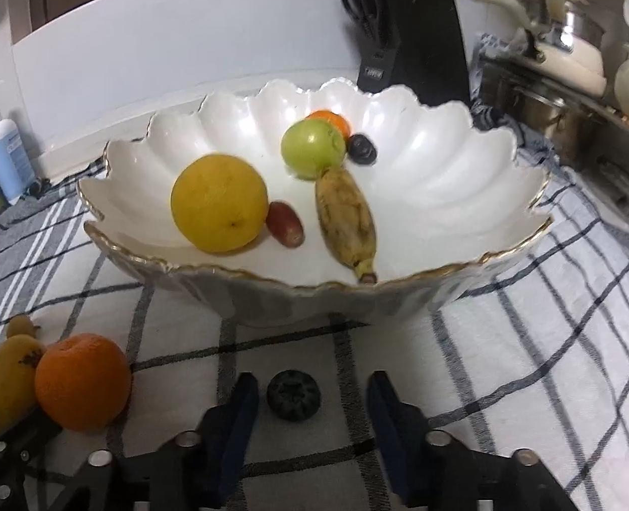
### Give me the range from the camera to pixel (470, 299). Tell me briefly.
Along the camera's viewing axis, pixel (470, 299) is 16.2 centimetres out.

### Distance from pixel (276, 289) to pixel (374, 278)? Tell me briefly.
The actual distance between pixel (374, 278) and pixel (276, 289) is close to 7.9 centimetres.

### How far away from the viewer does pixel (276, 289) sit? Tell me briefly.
Looking through the camera, pixel (276, 289) is about 8.1 centimetres away.

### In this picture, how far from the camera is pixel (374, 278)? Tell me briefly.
Pixel (374, 278) has a depth from the camera of 14.9 centimetres.

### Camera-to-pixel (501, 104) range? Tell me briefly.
The range from the camera to pixel (501, 104) is 38.9 centimetres.

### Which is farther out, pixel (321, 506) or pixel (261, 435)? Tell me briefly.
Between pixel (321, 506) and pixel (261, 435), the one lying at greater depth is pixel (261, 435).

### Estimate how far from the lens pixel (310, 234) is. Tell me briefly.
The estimated depth of pixel (310, 234) from the camera is 18.7 centimetres.

